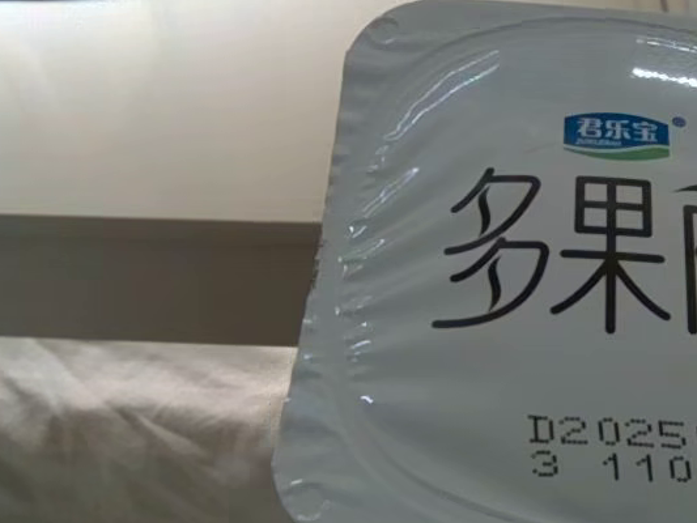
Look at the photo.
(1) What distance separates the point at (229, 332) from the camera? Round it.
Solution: 0.54 m
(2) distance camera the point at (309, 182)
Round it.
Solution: 0.50 m
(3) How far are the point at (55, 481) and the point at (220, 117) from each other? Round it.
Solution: 0.47 m
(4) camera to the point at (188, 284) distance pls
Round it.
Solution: 0.52 m
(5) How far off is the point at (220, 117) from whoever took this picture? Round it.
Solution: 0.57 m
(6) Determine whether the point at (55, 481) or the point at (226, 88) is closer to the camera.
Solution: The point at (226, 88)
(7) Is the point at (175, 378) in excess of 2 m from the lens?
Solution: No
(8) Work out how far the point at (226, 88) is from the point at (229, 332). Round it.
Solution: 0.17 m
